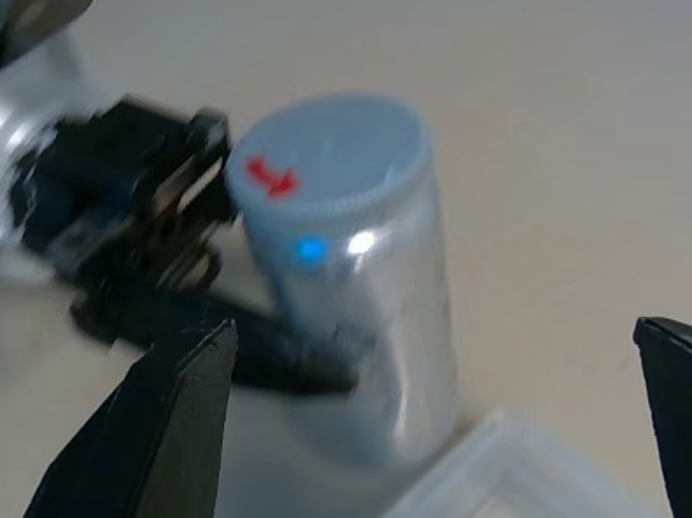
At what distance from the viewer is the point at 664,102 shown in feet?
1.610

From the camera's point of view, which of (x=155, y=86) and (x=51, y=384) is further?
(x=155, y=86)

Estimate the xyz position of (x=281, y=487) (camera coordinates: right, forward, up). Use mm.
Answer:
(-27, 289, -97)

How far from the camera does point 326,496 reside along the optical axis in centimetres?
28.4

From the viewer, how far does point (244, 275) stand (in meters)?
0.389

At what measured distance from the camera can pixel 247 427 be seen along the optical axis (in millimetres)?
315

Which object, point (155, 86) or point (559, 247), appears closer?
point (559, 247)

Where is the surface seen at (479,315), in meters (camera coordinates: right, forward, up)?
(0.069, 0.353, -0.030)

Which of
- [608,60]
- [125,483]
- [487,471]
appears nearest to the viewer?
[125,483]

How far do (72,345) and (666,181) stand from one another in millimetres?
360

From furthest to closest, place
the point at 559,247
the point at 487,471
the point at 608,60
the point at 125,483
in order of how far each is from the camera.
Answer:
1. the point at 608,60
2. the point at 559,247
3. the point at 487,471
4. the point at 125,483

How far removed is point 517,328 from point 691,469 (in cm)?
24.8

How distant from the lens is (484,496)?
0.892 feet

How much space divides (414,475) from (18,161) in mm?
192

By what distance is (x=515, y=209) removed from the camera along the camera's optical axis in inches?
16.39

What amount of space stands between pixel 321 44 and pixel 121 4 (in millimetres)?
260

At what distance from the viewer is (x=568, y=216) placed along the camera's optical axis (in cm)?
40.7

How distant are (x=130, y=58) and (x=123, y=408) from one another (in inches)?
23.87

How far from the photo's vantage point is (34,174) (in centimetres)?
23.7

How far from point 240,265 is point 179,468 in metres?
0.305

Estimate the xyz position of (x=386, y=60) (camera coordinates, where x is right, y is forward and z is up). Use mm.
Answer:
(34, 586, 165)

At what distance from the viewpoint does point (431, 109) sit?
517 mm

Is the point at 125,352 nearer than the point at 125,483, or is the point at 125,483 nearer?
the point at 125,483
